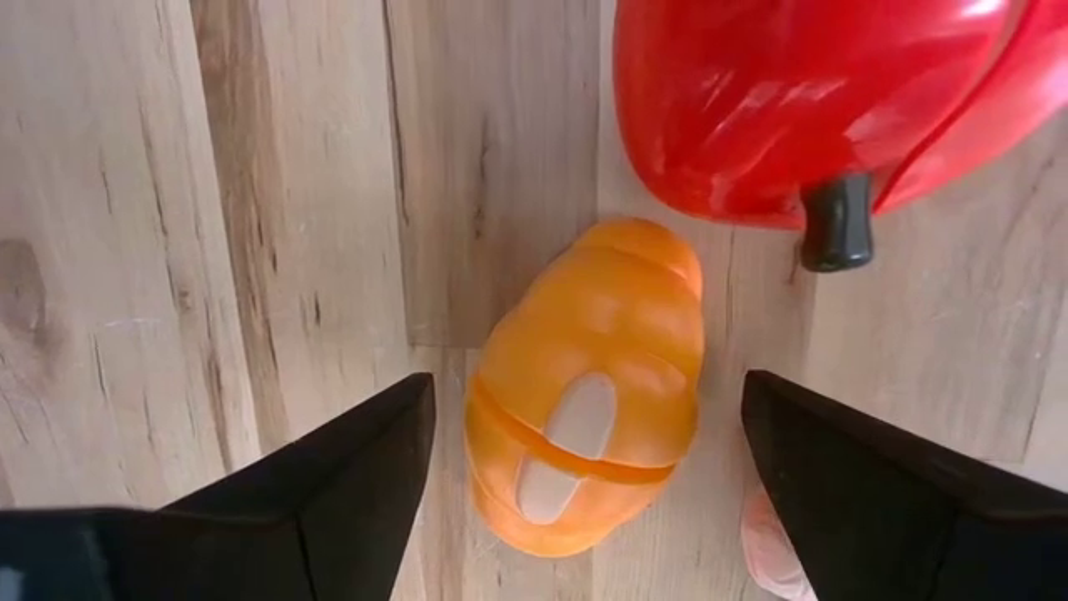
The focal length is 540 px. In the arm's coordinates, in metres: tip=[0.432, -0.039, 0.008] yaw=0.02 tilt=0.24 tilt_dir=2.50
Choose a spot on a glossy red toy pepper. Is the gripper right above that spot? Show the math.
Glossy red toy pepper: pixel (801, 101)
Going straight down, the gripper lands at: (597, 392)
Error right in the image ≈ 0.024 m
Error up in the image ≈ 0.051 m
Image right, in the arm's axes = (cos(yaw), sin(yaw)) = (cos(0.02), sin(0.02)) = (1.000, 0.020)
Image up, in the arm's axes = (-sin(yaw), cos(yaw)) = (-0.020, 1.000)
Move = error right × image right + error up × image up = 0.024 × (1.000, 0.020) + 0.051 × (-0.020, 1.000) = (0.023, 0.051) m
Target = tip + move = (0.432, -0.039) + (0.023, 0.051) = (0.455, 0.012) m
Length of the move = √(0.023² + 0.051²) = 0.056 m
Lined up (within 0.02 m)? 0.056 ≥ 0.02, so no
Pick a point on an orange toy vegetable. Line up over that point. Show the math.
Orange toy vegetable: pixel (584, 388)
Going straight down, the gripper lands at: (597, 392)
Error right in the image ≈ -0.001 m
Error up in the image ≈ 0.009 m
Image right, in the arm's axes = (cos(yaw), sin(yaw)) = (cos(0.02), sin(0.02)) = (1.000, 0.020)
Image up, in the arm's axes = (-sin(yaw), cos(yaw)) = (-0.020, 1.000)
Move = error right × image right + error up × image up = -0.001 × (1.000, 0.020) + 0.009 × (-0.020, 1.000) = (-0.001, 0.009) m
Target = tip + move = (0.432, -0.039) + (-0.001, 0.009) = (0.431, -0.030) m
Length of the move = √((-0.001)² + 0.009²) = 0.009 m
Lined up already (within 0.02 m)? 0.009 < 0.02, so yes
